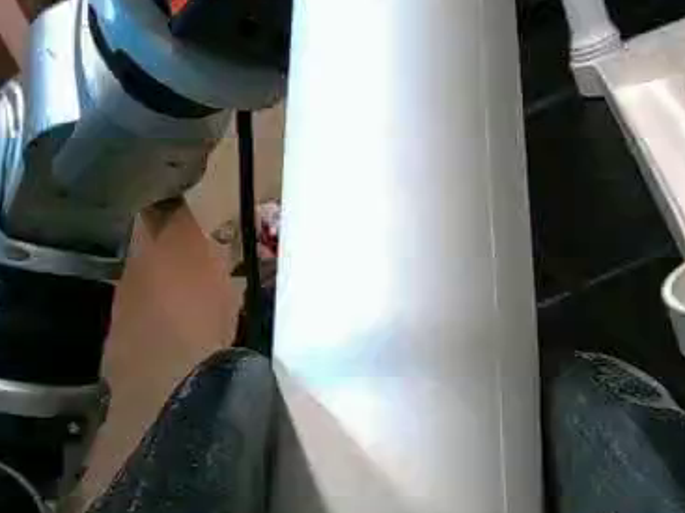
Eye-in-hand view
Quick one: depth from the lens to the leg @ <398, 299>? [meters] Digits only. 0.097
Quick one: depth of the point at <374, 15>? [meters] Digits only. 0.118
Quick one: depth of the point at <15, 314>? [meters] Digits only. 0.326
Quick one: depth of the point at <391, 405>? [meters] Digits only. 0.091
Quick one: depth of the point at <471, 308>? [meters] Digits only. 0.098
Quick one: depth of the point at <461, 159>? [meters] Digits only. 0.107
